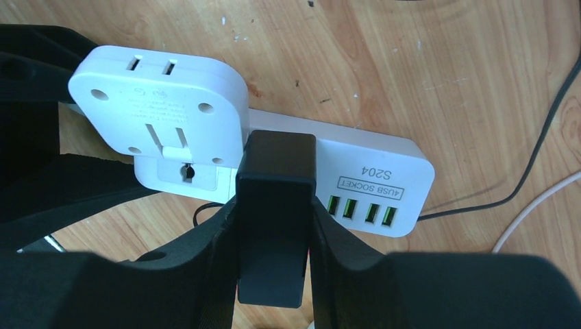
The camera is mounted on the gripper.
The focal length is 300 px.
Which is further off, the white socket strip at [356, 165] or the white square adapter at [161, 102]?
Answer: white socket strip
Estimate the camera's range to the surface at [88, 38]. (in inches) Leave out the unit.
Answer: 6.6
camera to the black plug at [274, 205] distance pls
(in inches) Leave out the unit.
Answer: 4.4
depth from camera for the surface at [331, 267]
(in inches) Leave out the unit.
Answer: 2.6
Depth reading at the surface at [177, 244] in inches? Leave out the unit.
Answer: 3.3
